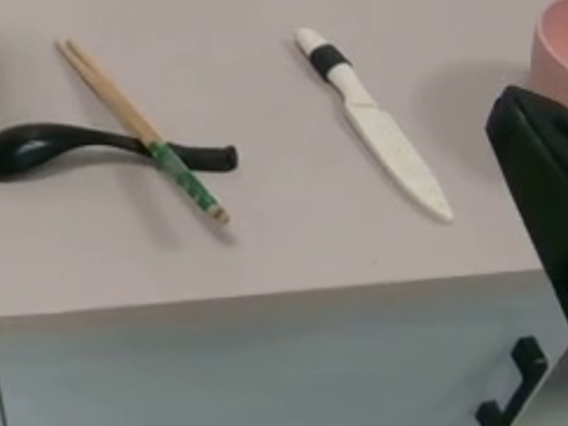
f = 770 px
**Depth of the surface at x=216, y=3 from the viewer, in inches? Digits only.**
25.2

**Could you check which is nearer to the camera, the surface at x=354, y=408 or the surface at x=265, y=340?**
surface at x=265, y=340

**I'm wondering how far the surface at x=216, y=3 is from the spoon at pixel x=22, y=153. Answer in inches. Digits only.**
10.2

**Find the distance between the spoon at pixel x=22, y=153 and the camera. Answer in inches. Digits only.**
17.7

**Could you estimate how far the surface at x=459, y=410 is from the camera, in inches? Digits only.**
23.7

